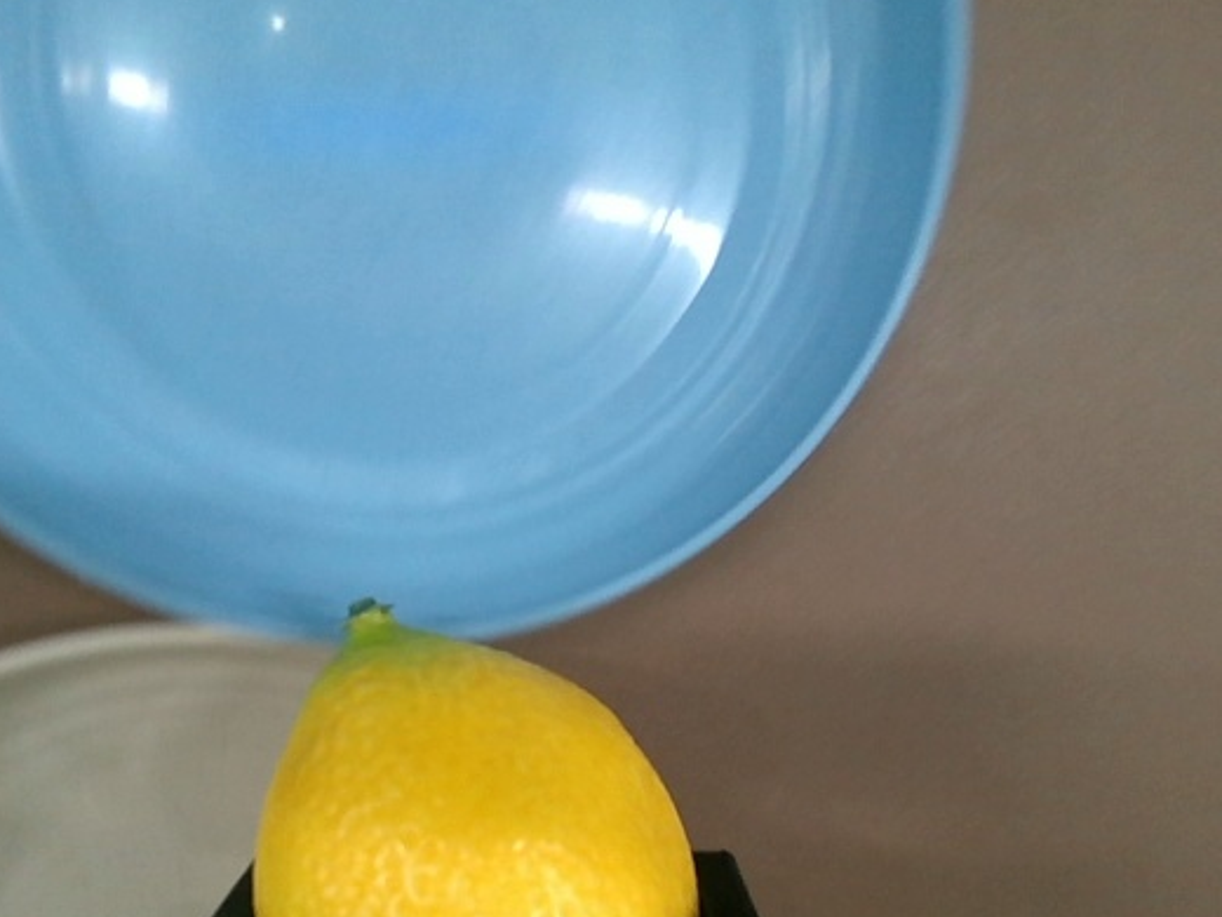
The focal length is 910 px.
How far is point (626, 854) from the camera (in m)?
0.121
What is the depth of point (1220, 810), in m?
0.215
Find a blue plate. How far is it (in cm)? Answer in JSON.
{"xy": [285, 299], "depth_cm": 16.3}
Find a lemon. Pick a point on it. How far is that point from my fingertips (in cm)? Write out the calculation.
Where the fingertips would meet: pixel (495, 882), depth ~ 16.4 cm
Lemon: pixel (473, 878), depth ~ 11.4 cm
Ahead = object depth - fingertip depth = 11.4 - 16.4 = -5.0 cm
Right of the fingertips ~ 0.0 cm
Down from the fingertips ~ -1.9 cm
Distance = sqrt(ahead**2 + right**2 + down**2) = sqrt((-5.0)**2 + 0.0**2 + (-1.9)**2) = 5.3 cm
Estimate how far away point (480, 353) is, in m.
0.167
